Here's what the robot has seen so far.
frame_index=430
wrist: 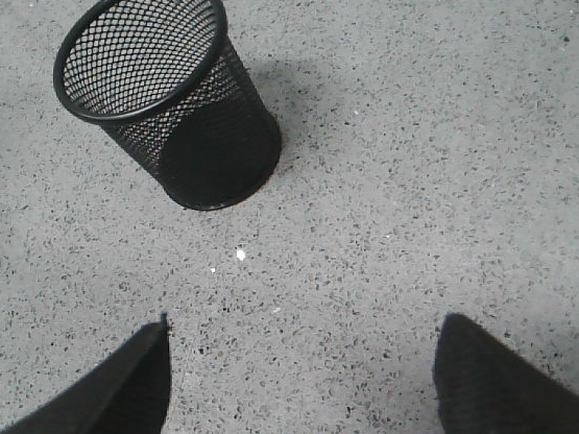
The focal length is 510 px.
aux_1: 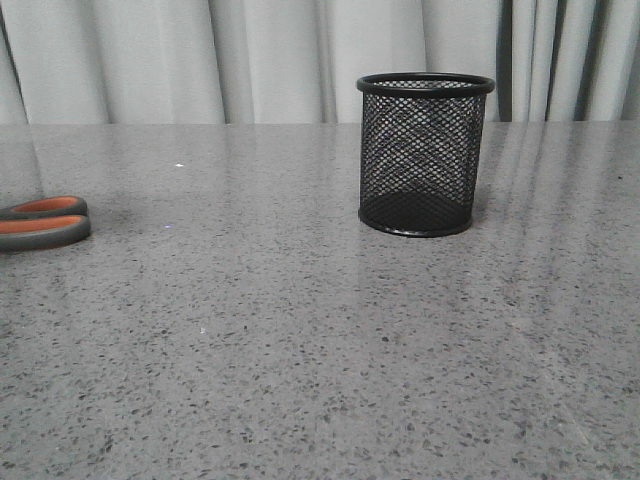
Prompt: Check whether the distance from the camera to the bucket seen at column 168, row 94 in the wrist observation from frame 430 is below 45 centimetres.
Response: Yes

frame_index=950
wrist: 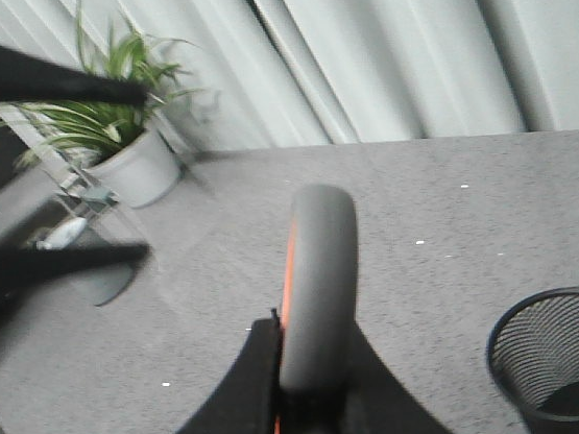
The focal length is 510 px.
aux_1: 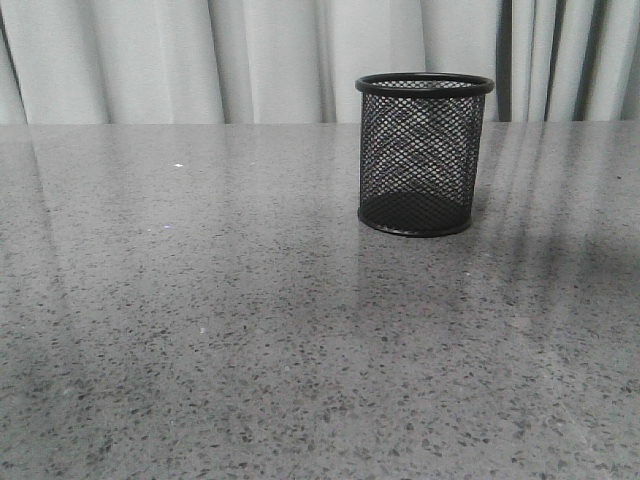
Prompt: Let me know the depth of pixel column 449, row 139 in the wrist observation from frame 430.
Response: 28.6 centimetres

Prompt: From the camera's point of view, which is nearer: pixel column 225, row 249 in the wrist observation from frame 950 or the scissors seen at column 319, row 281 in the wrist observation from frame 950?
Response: The scissors seen at column 319, row 281 in the wrist observation from frame 950

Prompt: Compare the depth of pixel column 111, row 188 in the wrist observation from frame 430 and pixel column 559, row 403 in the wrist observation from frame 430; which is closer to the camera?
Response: Pixel column 559, row 403 in the wrist observation from frame 430

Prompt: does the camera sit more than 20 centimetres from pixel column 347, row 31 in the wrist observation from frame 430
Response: Yes

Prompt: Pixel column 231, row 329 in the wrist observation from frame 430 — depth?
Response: 27.2 centimetres

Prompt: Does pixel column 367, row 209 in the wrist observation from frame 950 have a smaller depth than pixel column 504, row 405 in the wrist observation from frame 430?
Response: No

